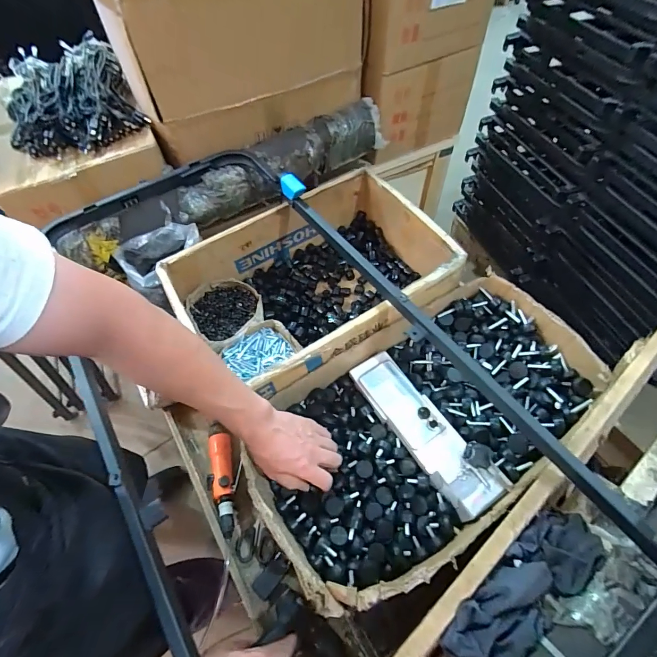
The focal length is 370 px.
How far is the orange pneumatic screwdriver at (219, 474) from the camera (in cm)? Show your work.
Edges: (218, 423), (227, 539)
Actual span across the view ≈ 21.8 cm
Apparent span = √((227 − 218)² + (539 − 423)²) = 116 px
Depth = focal length × actual span / apparent span = 370 × 21.8 / 116 = 69.5 cm
